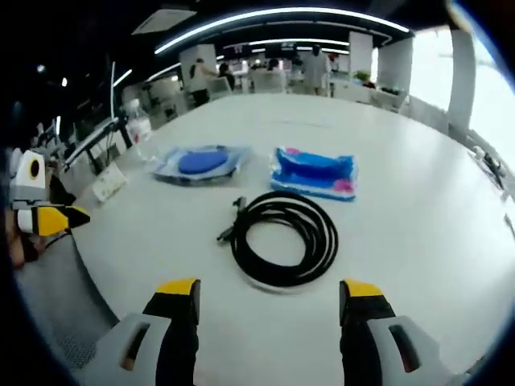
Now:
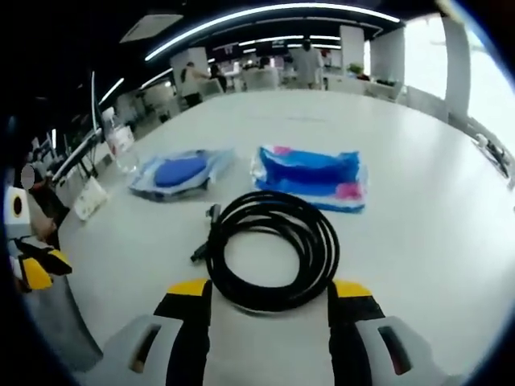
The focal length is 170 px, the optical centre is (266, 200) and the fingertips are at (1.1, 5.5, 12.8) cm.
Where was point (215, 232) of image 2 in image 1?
[240, 219]
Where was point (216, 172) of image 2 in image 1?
[240, 165]
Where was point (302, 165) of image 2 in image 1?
[309, 164]
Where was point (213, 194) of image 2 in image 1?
[237, 181]
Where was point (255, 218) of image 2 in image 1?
[274, 212]
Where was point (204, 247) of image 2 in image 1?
[230, 231]
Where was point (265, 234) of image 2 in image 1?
[280, 225]
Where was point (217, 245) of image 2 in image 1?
[241, 230]
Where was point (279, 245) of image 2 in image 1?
[291, 235]
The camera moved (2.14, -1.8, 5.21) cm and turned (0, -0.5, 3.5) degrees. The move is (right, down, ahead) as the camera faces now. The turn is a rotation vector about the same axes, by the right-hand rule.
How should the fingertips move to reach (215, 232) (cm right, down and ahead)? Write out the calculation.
Match in image 1: (240, 219)
Lens distortion: too large to triangulate
Estimated depth ≈ 15.2 cm
Right of the camera = (x − centre x) × depth / focal length = (215 − 266) × 15.2 / 170 = -4.6 cm
Down from the camera = (y − centre y) × depth / focal length = (232 − 200) × 15.2 / 170 = 2.9 cm
Offset = (right, down, depth) − fingertips = (-4.6, 2.9, 15.2) − (1.1, 5.5, 12.8) = (-5.7, -2.6, 2.4) cm
Is that point where the fingertips would close? no
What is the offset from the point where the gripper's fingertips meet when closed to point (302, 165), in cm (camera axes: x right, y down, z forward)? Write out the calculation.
Match in image 1: (309, 164)
Lens distortion: small
Without the rotation = (309, 164) rotated by (0, 0.5, -3.5) degrees = (308, 161)
Parallax in x = 308 − 302 = 6 px, too small to triangulate
Estimated depth ≈ 19.7 cm
Right of the camera ≈ 4.3 cm
Down from the camera ≈ -4.3 cm
Offset = (right, down, depth) − fingertips = (4.3, -4.3, 19.7) − (1.1, 5.5, 12.8) = (3.2, -9.8, 6.9) cm
Is that point where the fingertips would close? no
